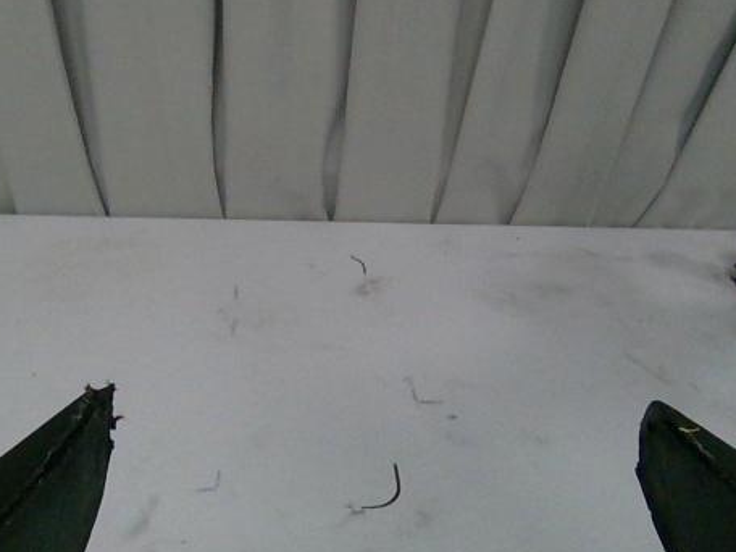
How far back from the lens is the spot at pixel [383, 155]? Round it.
64 cm
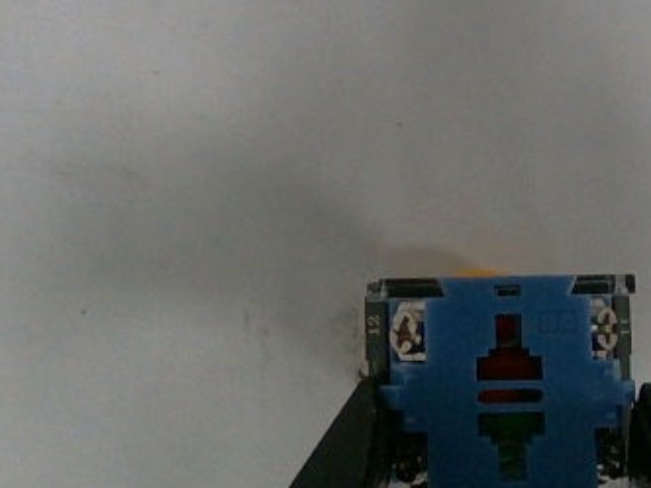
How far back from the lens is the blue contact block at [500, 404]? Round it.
9 cm
